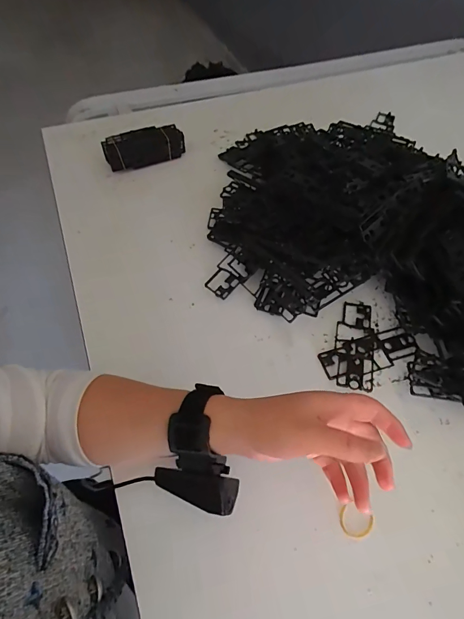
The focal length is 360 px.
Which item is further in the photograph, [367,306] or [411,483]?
[367,306]

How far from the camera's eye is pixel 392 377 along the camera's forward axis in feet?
1.378

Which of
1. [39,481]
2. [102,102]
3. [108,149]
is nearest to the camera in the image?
[39,481]

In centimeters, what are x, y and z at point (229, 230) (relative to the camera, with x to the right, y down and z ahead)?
(-0.4, -11.3, 52.0)

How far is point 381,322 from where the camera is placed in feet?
1.509

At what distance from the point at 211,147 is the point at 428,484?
1.977ft

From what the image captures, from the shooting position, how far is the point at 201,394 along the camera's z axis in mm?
309

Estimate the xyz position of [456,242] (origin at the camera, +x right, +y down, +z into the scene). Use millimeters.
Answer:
(256, -76, 415)

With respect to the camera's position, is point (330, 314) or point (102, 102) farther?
point (102, 102)

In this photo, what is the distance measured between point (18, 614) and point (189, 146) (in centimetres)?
64.7

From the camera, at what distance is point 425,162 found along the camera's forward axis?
1.814 ft

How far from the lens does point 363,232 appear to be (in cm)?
45.0

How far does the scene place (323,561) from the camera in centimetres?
34.1

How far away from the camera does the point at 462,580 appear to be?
12.36 inches

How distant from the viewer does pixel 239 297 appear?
472 mm

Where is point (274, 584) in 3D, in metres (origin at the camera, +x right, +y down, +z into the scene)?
(0.040, 0.258, 0.342)

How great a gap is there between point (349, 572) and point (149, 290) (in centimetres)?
36.2

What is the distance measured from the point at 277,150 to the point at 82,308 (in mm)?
390

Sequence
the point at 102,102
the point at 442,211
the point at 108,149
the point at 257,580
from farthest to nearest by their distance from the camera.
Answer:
the point at 102,102 → the point at 108,149 → the point at 442,211 → the point at 257,580

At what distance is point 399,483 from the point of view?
1.165ft

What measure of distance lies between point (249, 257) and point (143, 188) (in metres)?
0.239

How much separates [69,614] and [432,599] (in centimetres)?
28.7

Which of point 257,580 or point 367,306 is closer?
point 257,580
